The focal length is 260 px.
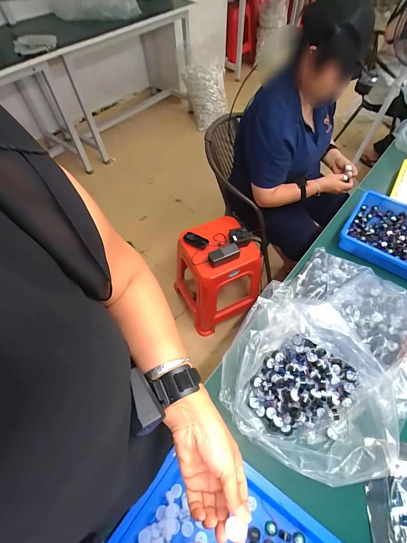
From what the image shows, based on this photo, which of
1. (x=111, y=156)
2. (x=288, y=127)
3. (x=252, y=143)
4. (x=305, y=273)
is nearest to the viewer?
(x=305, y=273)

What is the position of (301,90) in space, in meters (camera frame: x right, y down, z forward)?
(0.340, -0.619, 0.922)

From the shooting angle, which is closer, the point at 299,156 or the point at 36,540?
the point at 36,540

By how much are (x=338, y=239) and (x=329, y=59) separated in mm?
509

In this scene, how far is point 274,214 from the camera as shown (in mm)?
1149

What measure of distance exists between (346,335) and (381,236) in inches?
18.23

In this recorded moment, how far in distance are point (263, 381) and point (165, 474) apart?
0.848ft

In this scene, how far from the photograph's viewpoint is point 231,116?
133.1 centimetres

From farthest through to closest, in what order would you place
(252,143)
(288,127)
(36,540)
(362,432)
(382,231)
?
(252,143)
(288,127)
(382,231)
(362,432)
(36,540)

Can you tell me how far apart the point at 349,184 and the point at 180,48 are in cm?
215.0

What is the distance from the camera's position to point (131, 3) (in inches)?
67.50

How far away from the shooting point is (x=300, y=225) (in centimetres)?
116.7

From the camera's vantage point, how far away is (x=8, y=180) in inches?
7.40

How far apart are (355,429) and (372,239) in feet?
1.737

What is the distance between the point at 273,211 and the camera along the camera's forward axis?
114.1cm

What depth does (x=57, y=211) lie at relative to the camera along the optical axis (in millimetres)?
221

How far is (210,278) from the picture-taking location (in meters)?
1.066

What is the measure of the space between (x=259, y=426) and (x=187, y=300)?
94.5 cm

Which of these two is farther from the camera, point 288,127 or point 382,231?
point 288,127

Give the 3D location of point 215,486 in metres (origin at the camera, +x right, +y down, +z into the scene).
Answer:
(0.015, 0.262, 0.297)

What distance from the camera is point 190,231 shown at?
3.831 ft

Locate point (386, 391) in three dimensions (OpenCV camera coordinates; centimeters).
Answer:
(36.2, 23.7, 47.6)

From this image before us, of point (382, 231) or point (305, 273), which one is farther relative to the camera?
point (382, 231)
